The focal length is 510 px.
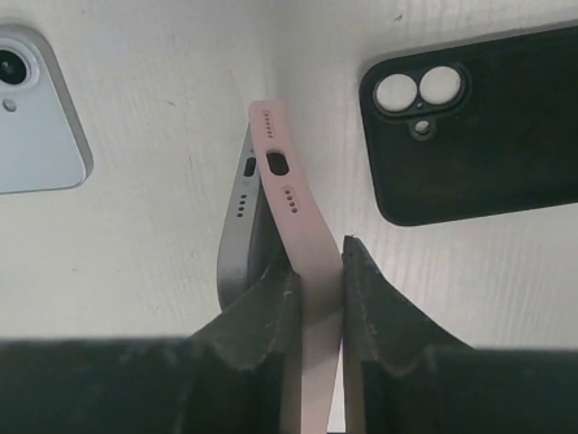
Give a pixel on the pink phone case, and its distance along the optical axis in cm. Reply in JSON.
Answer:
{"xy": [301, 217], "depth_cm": 12.2}

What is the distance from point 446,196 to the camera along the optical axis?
0.220 metres

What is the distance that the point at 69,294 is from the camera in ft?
0.909

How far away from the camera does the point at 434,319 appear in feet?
0.880

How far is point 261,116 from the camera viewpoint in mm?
155

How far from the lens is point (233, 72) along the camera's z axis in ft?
0.663

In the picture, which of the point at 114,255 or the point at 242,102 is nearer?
the point at 242,102

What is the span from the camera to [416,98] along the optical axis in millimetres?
200

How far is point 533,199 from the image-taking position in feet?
0.710

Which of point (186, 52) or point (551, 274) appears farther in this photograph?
point (551, 274)

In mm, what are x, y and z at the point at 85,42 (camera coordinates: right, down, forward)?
(-79, -68, 200)

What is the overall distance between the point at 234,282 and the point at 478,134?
135mm

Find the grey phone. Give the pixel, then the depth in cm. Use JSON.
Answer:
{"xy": [235, 221], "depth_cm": 12.9}

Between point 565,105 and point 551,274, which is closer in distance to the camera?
point 565,105

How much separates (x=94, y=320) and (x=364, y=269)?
21.7 centimetres

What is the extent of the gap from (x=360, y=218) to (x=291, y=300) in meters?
0.144

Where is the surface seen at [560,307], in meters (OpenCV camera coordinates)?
(0.143, 0.048, 0.258)

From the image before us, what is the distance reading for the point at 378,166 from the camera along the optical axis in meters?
0.216
